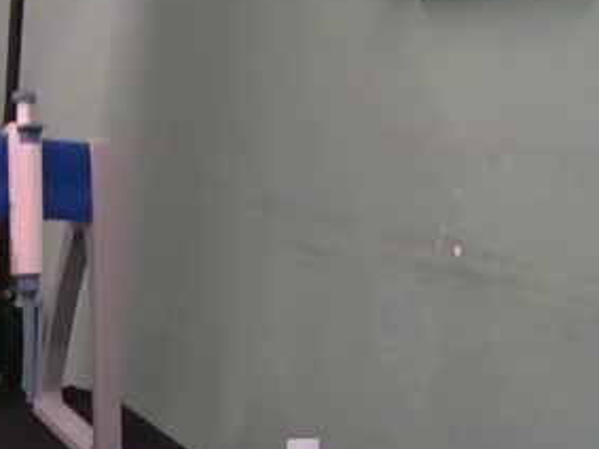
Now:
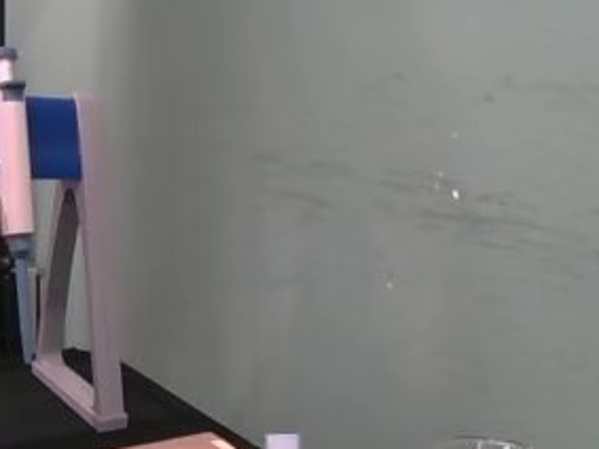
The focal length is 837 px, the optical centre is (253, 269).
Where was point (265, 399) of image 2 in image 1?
[261, 446]
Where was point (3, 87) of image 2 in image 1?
[20, 130]
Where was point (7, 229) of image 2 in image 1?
[17, 269]
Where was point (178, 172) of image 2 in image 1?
[183, 213]
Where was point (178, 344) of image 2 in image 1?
[175, 384]
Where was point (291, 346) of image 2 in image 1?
[288, 392]
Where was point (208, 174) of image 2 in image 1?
[213, 217]
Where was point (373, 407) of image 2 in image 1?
out of view
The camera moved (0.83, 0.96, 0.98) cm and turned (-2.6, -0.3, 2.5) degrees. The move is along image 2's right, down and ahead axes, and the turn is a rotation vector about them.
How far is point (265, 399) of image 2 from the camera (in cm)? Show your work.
In image 1: (261, 446)
Lens distortion: small
With the camera's turn undone = (261, 446) rotated by (2.6, 0.3, -2.5) degrees = (272, 406)
Parallax in x = 272 − 265 = 7 px, too small to triangulate
Depth ≈ 116.1 cm
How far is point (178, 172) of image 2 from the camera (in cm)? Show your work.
In image 1: (183, 213)
Lens distortion: small
With the camera's turn undone = (183, 213) rotated by (2.6, 0.3, -2.5) degrees = (184, 178)
Parallax in x = 184 − 178 = 6 px, too small to triangulate
Depth ≈ 131.0 cm
